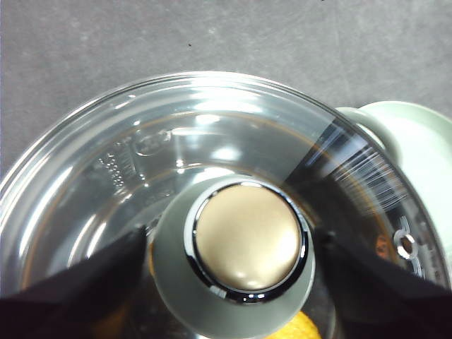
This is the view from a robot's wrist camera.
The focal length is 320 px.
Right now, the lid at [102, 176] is 116 millimetres from the gripper tips.
